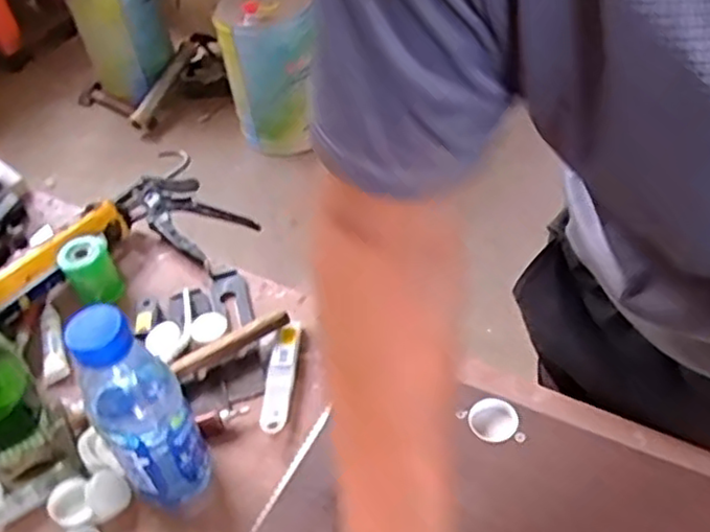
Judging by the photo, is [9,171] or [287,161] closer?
[9,171]

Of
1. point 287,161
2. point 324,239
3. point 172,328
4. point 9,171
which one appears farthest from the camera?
point 287,161

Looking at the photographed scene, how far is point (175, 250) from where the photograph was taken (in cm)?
82.1

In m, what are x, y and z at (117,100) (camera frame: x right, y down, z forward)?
(-0.874, -0.609, 2.649)

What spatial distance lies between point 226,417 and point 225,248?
4.299ft

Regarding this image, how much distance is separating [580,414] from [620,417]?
3.4cm

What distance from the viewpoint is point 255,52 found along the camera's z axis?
2.044 meters

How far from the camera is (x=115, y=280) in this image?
0.766 metres

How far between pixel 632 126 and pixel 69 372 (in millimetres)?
614

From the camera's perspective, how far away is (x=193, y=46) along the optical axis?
99.18 inches

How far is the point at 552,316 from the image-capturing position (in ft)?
2.019

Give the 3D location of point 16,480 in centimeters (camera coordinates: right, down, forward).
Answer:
(-30.0, 19.0, 63.5)

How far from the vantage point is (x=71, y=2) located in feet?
8.649

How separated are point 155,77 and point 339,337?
7.345 feet

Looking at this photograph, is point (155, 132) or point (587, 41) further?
point (155, 132)

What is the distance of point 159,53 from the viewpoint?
8.060 feet

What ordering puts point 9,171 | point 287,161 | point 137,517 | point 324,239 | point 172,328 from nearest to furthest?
point 137,517, point 172,328, point 9,171, point 324,239, point 287,161

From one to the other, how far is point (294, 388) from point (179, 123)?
6.197ft

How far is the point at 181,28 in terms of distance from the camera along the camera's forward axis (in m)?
2.469

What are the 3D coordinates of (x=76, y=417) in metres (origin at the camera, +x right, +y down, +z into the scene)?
(-0.251, 0.137, 0.646)

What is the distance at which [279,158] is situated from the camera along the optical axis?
2.225 m

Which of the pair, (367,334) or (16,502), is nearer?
(367,334)

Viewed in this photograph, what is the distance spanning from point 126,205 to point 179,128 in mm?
1613
